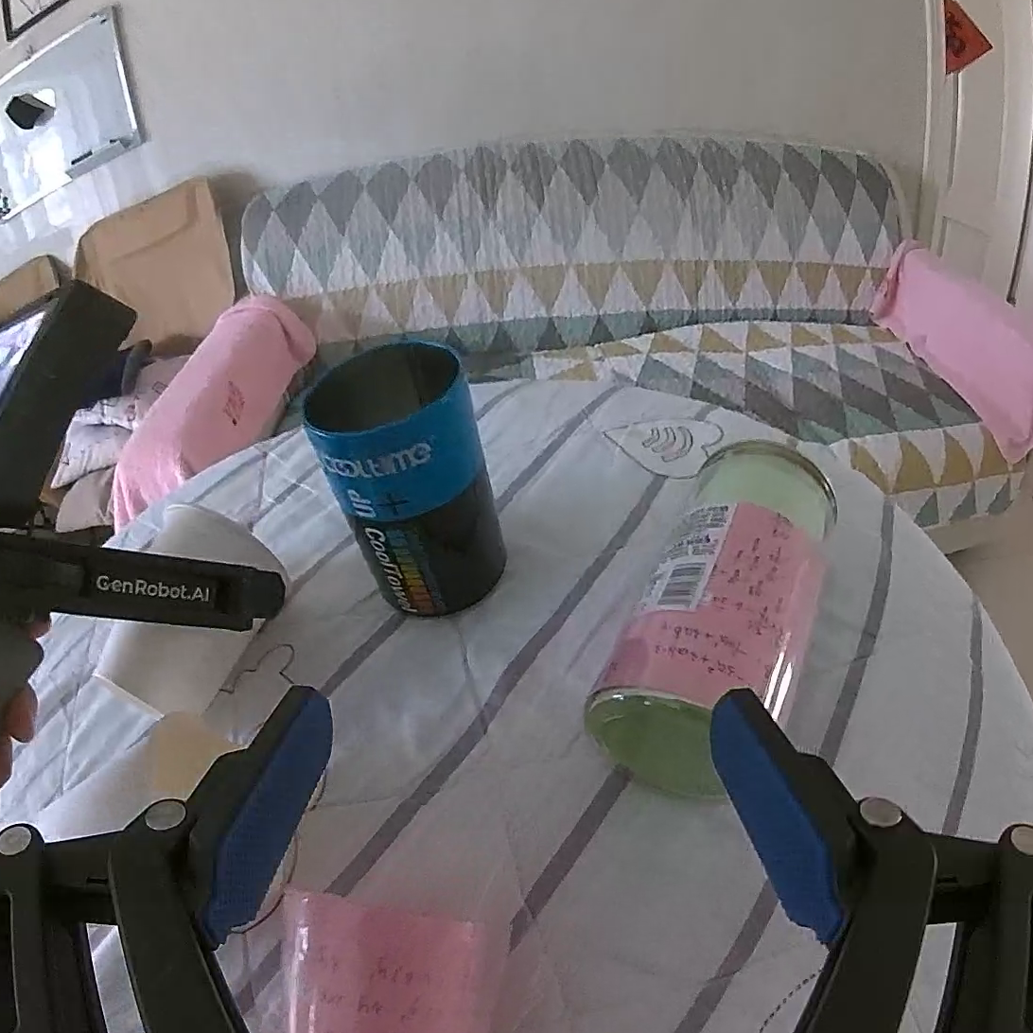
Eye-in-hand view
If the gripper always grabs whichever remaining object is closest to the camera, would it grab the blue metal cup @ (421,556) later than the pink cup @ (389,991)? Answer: yes
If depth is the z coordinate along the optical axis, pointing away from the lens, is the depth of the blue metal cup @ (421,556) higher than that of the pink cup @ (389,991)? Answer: yes
